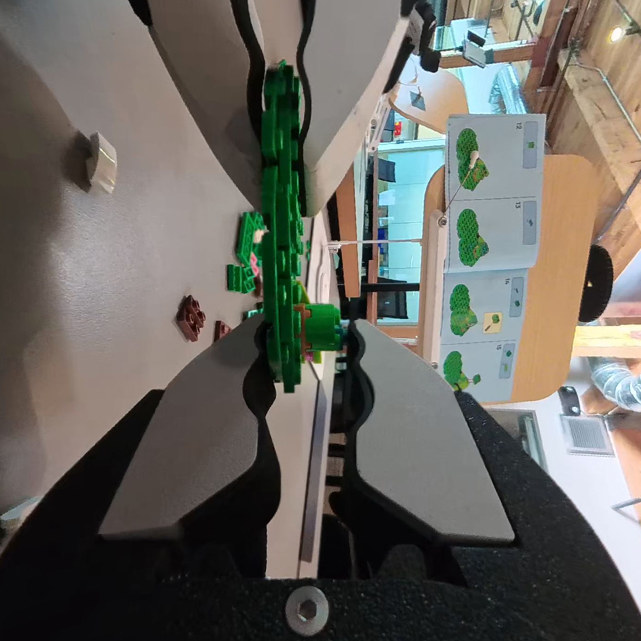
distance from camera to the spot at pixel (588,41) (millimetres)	5225
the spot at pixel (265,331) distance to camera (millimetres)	115
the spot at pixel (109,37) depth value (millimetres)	134
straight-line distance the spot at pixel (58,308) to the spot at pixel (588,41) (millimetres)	7120
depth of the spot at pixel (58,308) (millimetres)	108
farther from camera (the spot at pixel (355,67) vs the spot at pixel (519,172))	spot at pixel (519,172)
